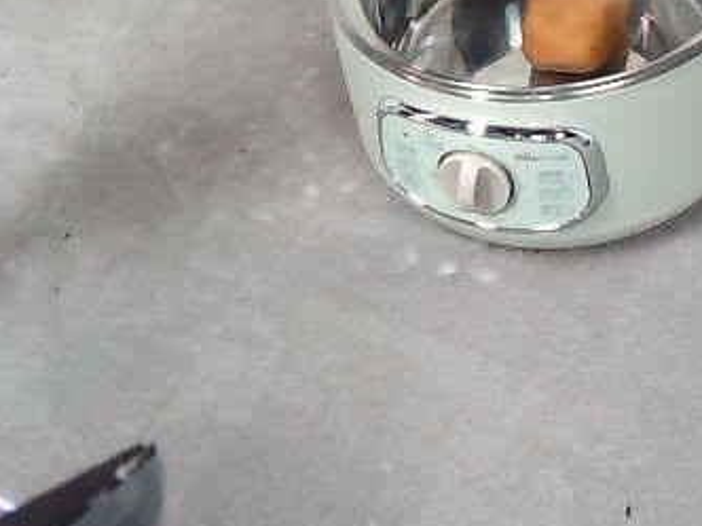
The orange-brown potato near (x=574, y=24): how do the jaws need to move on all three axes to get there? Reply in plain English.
In the tool frame, the orange-brown potato near (x=574, y=24) is offset from the fingertips by 2.2 in to the right, 0.7 in up and 16.4 in forward.
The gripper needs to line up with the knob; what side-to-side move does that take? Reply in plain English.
Centering the tool tip on the knob calls for a sideways translation of 0.2 in to the right.
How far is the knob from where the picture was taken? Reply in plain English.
The distance between the lens and the knob is 18.5 in.
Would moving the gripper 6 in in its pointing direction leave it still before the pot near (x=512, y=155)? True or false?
true
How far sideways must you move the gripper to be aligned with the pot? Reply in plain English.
Centering the tool tip on the pot calls for a sideways translation of 0.8 in to the right.
